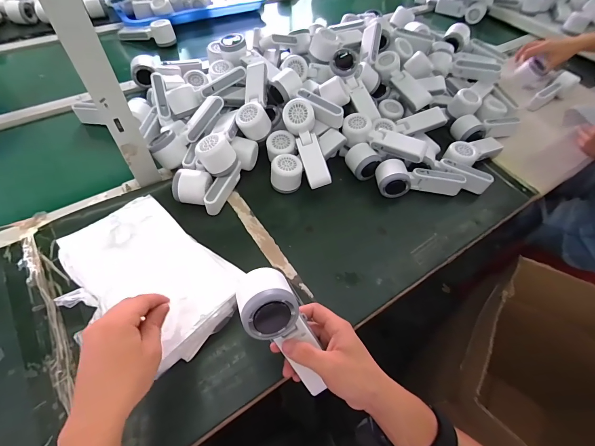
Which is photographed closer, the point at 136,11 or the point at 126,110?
the point at 126,110

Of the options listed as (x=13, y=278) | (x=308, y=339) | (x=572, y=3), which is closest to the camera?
(x=308, y=339)

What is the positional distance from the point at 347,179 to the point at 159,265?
38.0 centimetres

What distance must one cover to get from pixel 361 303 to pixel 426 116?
0.431 meters

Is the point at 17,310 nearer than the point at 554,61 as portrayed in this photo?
Yes

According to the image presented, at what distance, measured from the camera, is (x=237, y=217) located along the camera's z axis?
0.551 meters

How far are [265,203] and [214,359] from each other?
0.917 feet

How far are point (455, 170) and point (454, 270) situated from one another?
832 millimetres

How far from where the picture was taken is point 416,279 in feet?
1.643

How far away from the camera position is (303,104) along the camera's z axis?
1.839ft

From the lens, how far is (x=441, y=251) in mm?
542

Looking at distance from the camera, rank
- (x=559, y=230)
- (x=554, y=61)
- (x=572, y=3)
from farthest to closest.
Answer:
(x=572, y=3) > (x=554, y=61) > (x=559, y=230)

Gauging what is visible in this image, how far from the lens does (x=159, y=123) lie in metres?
0.633

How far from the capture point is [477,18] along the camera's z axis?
106.4 centimetres

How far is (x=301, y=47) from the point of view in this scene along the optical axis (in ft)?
2.574

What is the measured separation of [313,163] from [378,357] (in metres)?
0.688

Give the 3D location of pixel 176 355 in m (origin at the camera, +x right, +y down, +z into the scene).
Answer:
(-0.153, 0.166, 0.387)

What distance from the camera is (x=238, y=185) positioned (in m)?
0.592

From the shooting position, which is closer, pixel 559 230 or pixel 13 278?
pixel 13 278

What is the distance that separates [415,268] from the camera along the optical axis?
20.20 inches

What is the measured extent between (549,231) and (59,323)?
1083mm

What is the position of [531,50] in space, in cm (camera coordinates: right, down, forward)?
(64.6, -47.6, 85.1)

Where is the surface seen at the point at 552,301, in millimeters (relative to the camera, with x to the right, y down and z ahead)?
(642, 198, 776)
